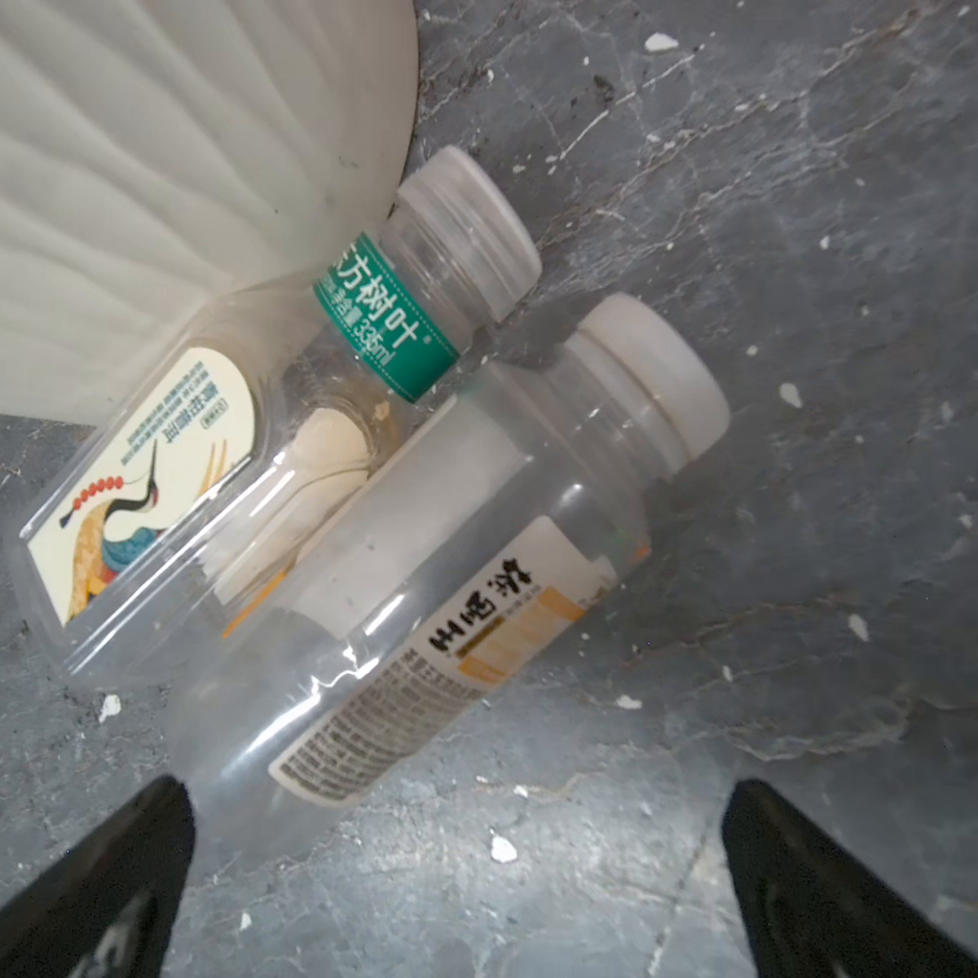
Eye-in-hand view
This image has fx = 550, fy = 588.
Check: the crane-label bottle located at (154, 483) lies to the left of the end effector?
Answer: Yes
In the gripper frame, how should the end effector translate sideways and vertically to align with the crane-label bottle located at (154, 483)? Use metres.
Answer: Left: 0.073 metres / up: 0.028 metres
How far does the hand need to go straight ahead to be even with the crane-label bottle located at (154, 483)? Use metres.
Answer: Approximately 0.060 metres
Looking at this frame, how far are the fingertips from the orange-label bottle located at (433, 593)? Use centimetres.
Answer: Approximately 3.6 centimetres
